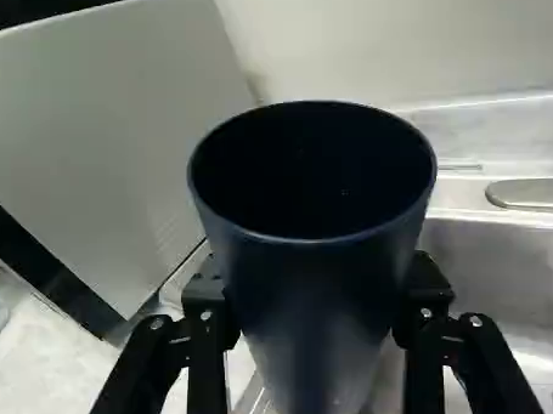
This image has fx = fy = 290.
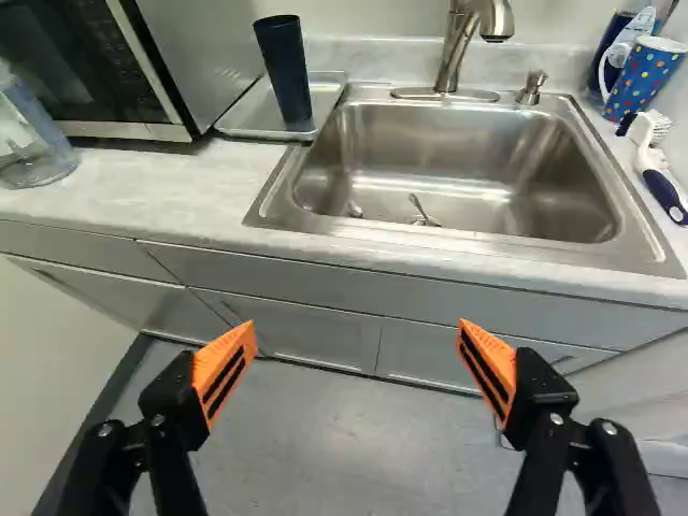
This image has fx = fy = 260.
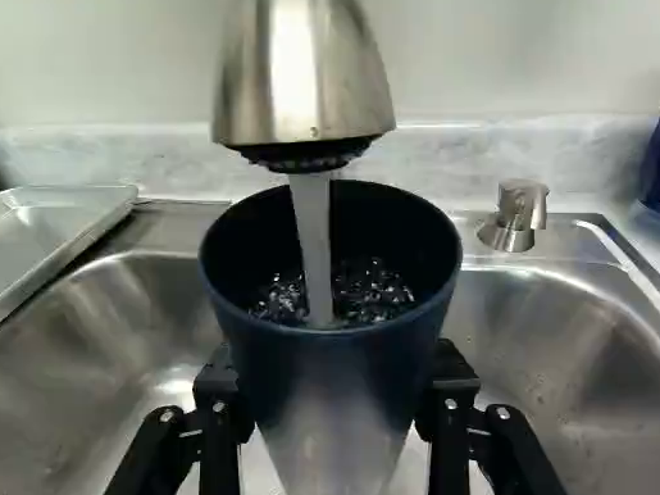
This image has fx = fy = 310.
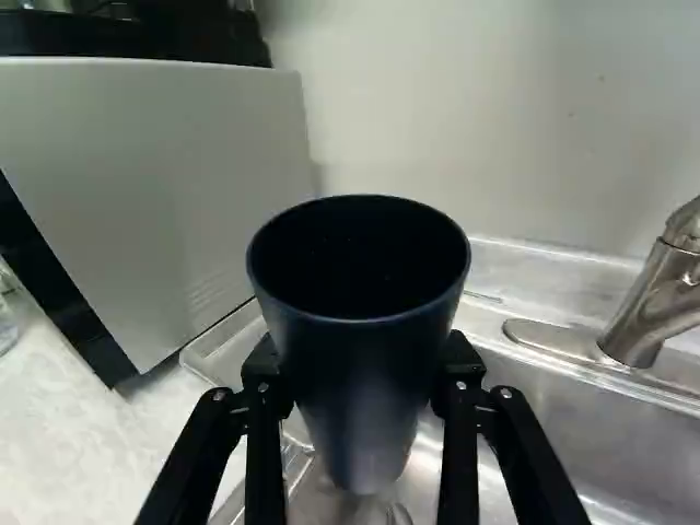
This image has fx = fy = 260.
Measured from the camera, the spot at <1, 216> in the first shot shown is 10.6 in away.
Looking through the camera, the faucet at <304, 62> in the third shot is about 3.0 in away.
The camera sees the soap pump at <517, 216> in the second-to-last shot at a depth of 11.5 in.
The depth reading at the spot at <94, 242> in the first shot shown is 12.8 in.
